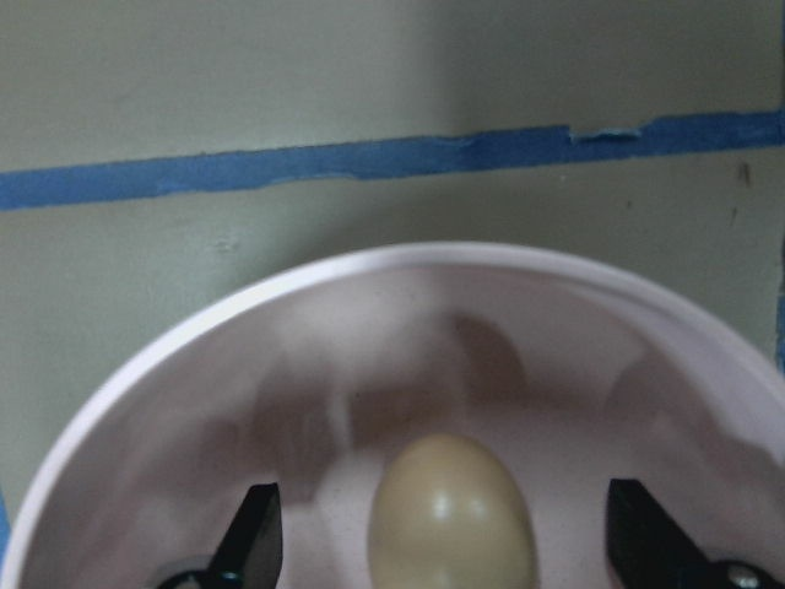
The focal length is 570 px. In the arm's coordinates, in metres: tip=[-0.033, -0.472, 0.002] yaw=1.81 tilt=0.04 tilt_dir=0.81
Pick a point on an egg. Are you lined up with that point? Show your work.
Egg: pixel (453, 502)
Where the gripper would land: (439, 500)
Gap right in the image ≈ 0.003 m
Gap up in the image ≈ 0.002 m
Image right, in the arm's axes = (cos(yaw), sin(yaw)) = (cos(1.81), sin(1.81)) = (-0.237, 0.972)
Image up, in the arm's axes = (-sin(yaw), cos(yaw)) = (-0.972, -0.237)
Move = gap right × image right + gap up × image up = 0.003 × (-0.237, 0.972) + 0.002 × (-0.972, -0.237) = (-0.003, 0.002) m
Goal = tip + move = (-0.033, -0.472) + (-0.003, 0.002) = (-0.036, -0.470) m
Distance to move = √((-0.003)² + 0.002²) = 0.004 m
Lined up (within 0.02 m)? 0.004 < 0.02, so yes
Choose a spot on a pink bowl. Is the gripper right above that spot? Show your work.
Pink bowl: pixel (368, 263)
Where the gripper would land: (439, 500)
Gap right in the image ≈ -0.019 m
Gap up in the image ≈ 0.067 m
Image right, in the arm's axes = (cos(yaw), sin(yaw)) = (cos(1.81), sin(1.81)) = (-0.237, 0.972)
Image up, in the arm's axes = (-sin(yaw), cos(yaw)) = (-0.972, -0.237)
Move = gap right × image right + gap up × image up = -0.019 × (-0.237, 0.972) + 0.067 × (-0.972, -0.237) = (-0.061, -0.034) m
Goal = tip + move = (-0.033, -0.472) + (-0.061, -0.034) = (-0.094, -0.506) m
Distance to move = √((-0.061)² + (-0.034)²) = 0.070 m
Lined up (within 0.02 m)? 0.070 ≥ 0.02, so no
